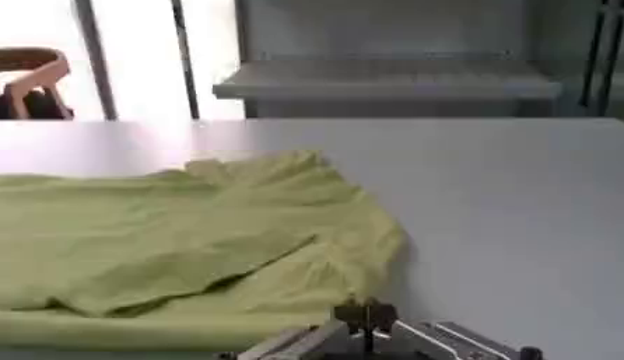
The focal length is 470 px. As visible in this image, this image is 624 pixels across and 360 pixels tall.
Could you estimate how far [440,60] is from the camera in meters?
1.453

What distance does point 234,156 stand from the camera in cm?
58.2

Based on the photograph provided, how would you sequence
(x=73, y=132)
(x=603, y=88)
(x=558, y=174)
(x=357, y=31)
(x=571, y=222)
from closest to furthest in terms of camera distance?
(x=571, y=222) < (x=558, y=174) < (x=73, y=132) < (x=603, y=88) < (x=357, y=31)

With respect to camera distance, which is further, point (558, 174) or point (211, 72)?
point (211, 72)

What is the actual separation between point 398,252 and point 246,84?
101.4 cm

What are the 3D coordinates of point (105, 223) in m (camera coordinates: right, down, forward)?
(-0.185, 0.040, 0.431)

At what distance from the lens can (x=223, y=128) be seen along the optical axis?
2.321ft

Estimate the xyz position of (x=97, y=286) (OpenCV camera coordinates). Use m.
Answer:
(-0.149, 0.074, 0.331)

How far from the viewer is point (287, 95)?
1.262m

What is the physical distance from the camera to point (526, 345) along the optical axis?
0.256 meters

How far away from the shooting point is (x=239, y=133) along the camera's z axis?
0.671 m

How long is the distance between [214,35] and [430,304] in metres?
1.719

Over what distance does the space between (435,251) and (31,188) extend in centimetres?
42.0

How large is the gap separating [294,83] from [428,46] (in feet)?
1.715

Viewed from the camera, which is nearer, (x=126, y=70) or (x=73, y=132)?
(x=73, y=132)

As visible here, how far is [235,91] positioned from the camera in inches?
50.90

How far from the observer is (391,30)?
1522 millimetres

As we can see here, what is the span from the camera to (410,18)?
1.496 m

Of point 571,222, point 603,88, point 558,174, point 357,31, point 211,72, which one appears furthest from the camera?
point 211,72

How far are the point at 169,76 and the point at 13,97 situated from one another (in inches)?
22.34

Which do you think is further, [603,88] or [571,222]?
[603,88]

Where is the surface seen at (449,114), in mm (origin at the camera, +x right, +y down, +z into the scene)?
(466, -221, 1550)

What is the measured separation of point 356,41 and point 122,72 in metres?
1.021
